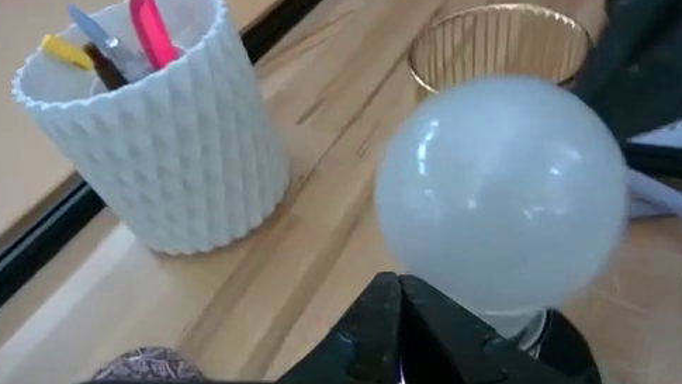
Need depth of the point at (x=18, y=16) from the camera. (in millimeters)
728 mm.

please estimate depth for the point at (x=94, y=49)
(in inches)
8.2 in.

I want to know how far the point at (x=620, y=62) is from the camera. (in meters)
0.118 m.

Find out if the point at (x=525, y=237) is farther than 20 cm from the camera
No.

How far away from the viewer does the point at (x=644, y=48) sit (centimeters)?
11.8 cm.

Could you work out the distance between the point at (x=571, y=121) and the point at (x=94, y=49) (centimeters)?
19.9 cm.

